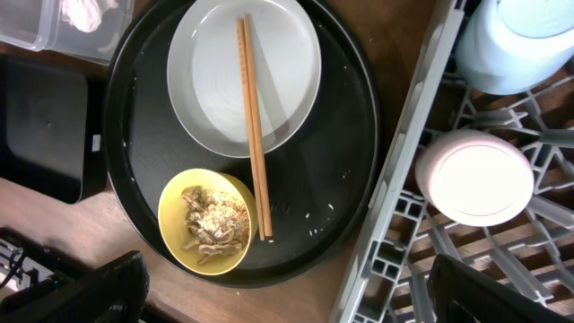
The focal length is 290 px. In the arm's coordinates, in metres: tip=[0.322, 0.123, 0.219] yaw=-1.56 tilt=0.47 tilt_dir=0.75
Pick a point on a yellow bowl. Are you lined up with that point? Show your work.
Yellow bowl: pixel (194, 178)
Going straight down, the gripper lands at: (353, 177)
Gap right in the image: about -0.176 m
Gap up in the image: about -0.007 m
Image right, in the arm's axes = (cos(yaw), sin(yaw)) = (cos(-1.56), sin(-1.56)) = (0.011, -1.000)
Image up, in the arm's axes = (-sin(yaw), cos(yaw)) = (1.000, 0.011)
Move = gap right * image right + gap up * image up = -0.176 * (0.011, -1.000) + (-0.007) * (1.000, 0.011) = (-0.009, 0.176) m
New position = tip + move = (0.322, 0.123) + (-0.009, 0.176) = (0.313, 0.299) m
Distance to move = sqrt((-0.009)^2 + 0.176^2) = 0.176 m
Lined up (within 0.02 m)? 0.176 >= 0.02, so no
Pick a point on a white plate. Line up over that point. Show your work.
White plate: pixel (204, 70)
Going straight down, the gripper lands at: (353, 177)
Gap right in the image: about -0.179 m
Gap up in the image: about 0.120 m
Image right, in the arm's axes = (cos(yaw), sin(yaw)) = (cos(-1.56), sin(-1.56)) = (0.011, -1.000)
Image up, in the arm's axes = (-sin(yaw), cos(yaw)) = (1.000, 0.011)
Move = gap right * image right + gap up * image up = -0.179 * (0.011, -1.000) + 0.120 * (1.000, 0.011) = (0.118, 0.180) m
New position = tip + move = (0.322, 0.123) + (0.118, 0.180) = (0.440, 0.303) m
Distance to move = sqrt(0.118^2 + 0.180^2) = 0.215 m
Already lined up (within 0.02 m)? 0.215 >= 0.02, so no
